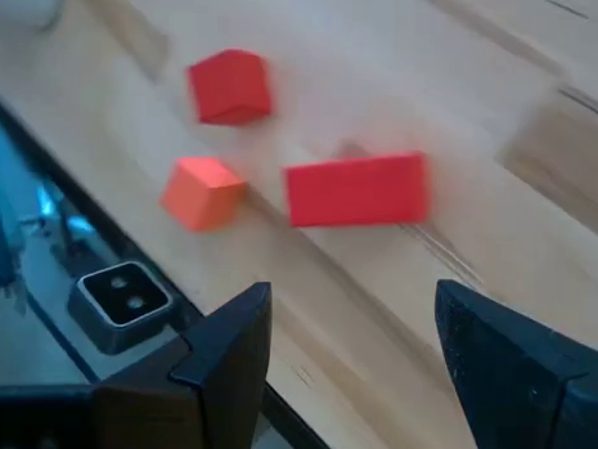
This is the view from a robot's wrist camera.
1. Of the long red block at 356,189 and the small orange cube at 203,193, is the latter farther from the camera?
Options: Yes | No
Yes
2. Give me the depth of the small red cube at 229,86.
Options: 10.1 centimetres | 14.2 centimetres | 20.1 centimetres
20.1 centimetres
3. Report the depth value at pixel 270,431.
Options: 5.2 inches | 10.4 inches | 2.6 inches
10.4 inches
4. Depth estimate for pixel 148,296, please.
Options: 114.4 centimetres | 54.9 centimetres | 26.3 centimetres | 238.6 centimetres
26.3 centimetres
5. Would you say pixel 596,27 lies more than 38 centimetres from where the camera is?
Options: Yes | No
No
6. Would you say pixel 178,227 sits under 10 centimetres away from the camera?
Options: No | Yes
No
